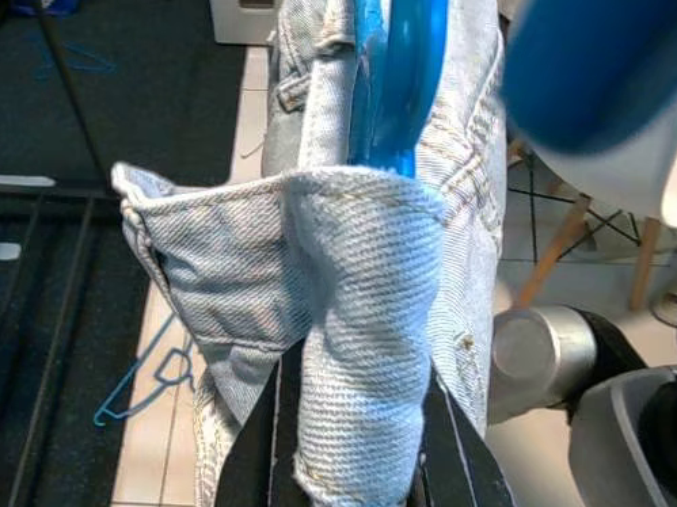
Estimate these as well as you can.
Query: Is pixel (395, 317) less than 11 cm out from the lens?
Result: yes
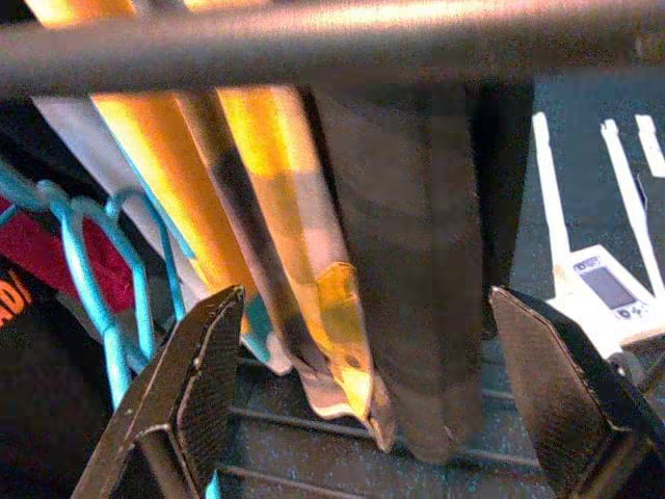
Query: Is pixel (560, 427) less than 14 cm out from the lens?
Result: yes
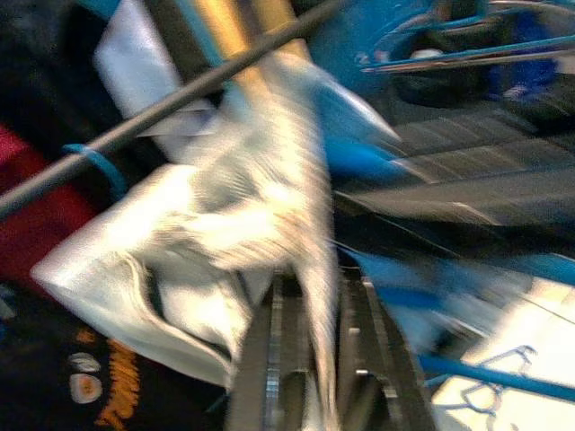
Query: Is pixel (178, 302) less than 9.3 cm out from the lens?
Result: no
